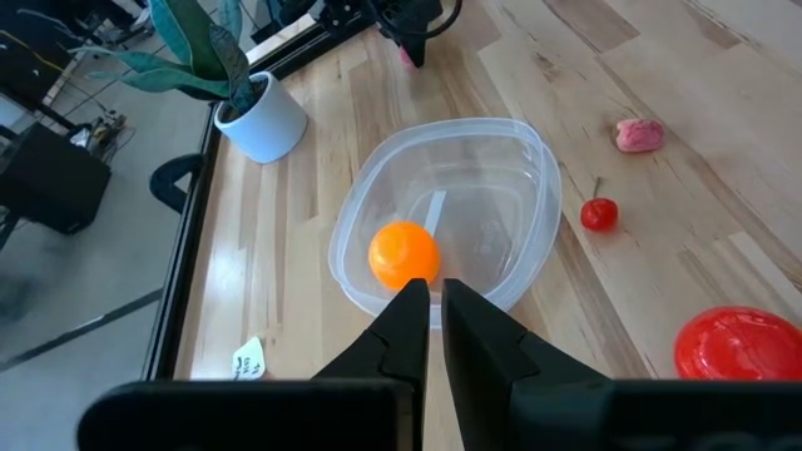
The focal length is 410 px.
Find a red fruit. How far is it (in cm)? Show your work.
Location: (599, 208)
Edge pixels: (598, 198), (598, 231)
Size in pixels = 231 - 198 = 33 px
True size ~ 2.2 cm
Depth = focal length * true size / size in pixels = 410 * 2.2 / 33 = 27.3 cm
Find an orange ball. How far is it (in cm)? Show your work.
Location: (402, 254)
Edge pixels: (370, 261), (436, 247)
Size in pixels = sqrt((436 - 370)**2 + (261 - 247)**2) = 67 px
True size ~ 5.1 cm
Depth = focal length * true size / size in pixels = 410 * 5.1 / 67 = 31.2 cm
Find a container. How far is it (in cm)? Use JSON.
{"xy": [460, 176], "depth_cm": 36.4}
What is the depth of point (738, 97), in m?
0.282
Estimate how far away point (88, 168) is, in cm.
314.4
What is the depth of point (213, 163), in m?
0.598
